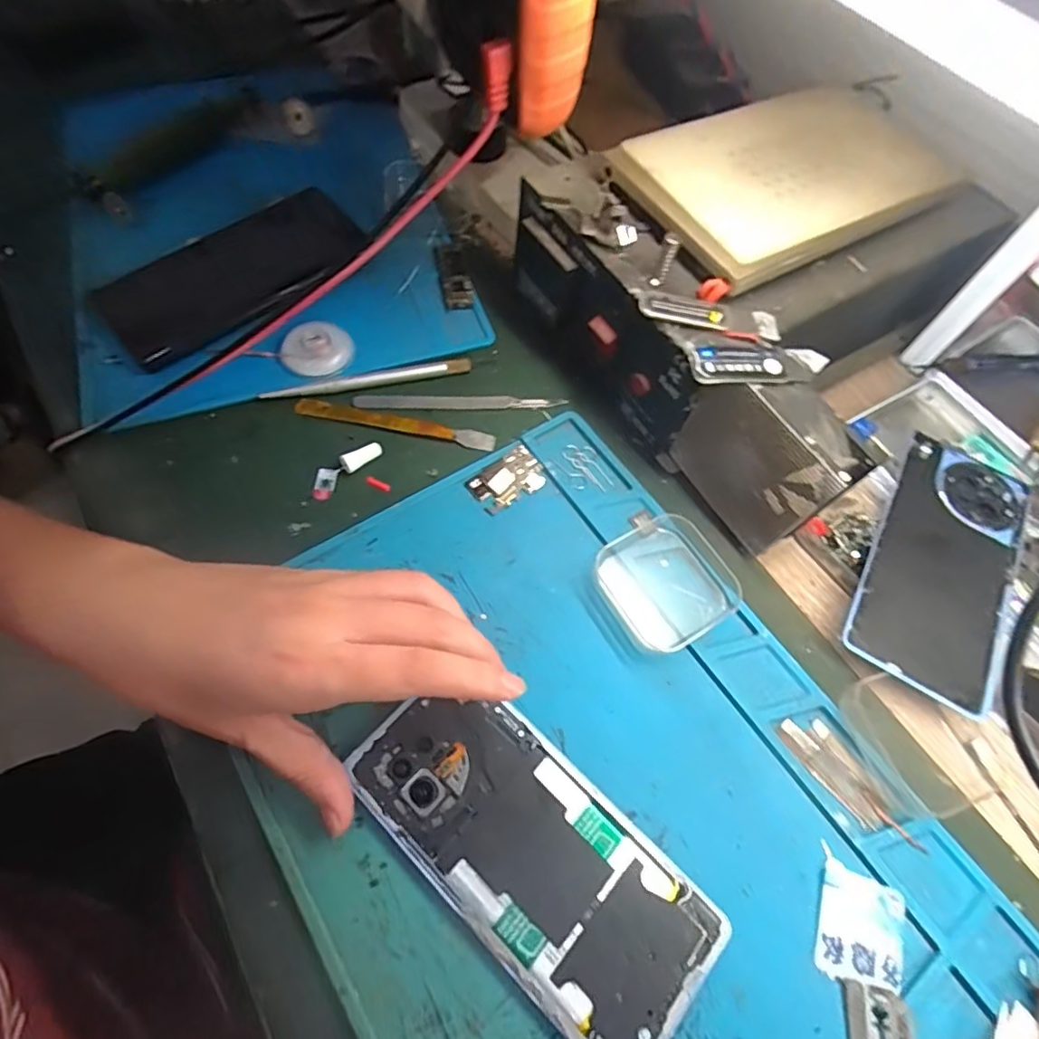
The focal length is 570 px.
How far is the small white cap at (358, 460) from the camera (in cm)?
32.8
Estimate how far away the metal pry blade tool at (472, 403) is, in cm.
35.5
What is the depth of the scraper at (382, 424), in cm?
34.6
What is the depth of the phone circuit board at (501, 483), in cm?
32.9
